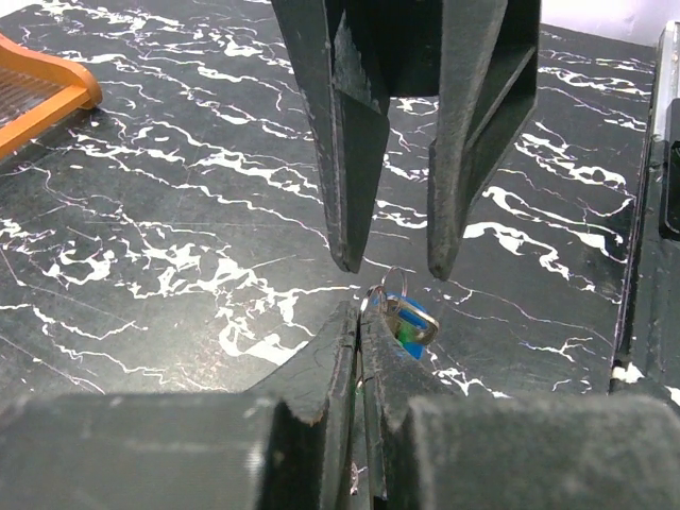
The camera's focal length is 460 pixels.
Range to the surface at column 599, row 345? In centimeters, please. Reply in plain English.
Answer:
In camera coordinates, the surface at column 599, row 345 has a depth of 26.6 centimeters.
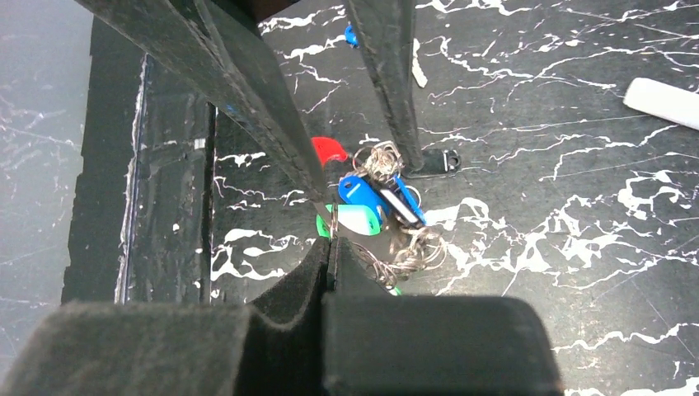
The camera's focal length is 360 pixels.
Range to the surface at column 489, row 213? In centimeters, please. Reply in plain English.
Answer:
In camera coordinates, the surface at column 489, row 213 has a depth of 26.3 centimeters.
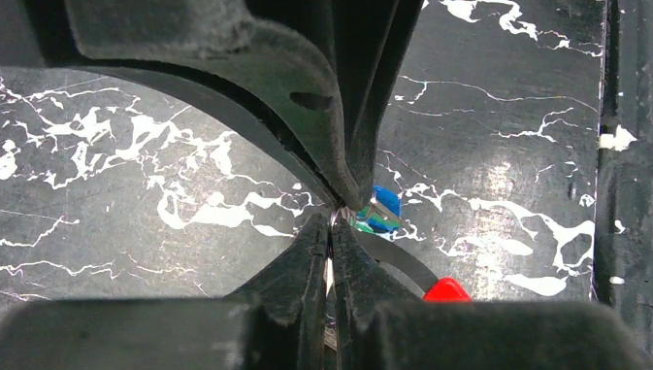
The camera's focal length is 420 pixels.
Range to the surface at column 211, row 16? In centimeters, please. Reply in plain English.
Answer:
In camera coordinates, the surface at column 211, row 16 has a depth of 4.0 centimeters.
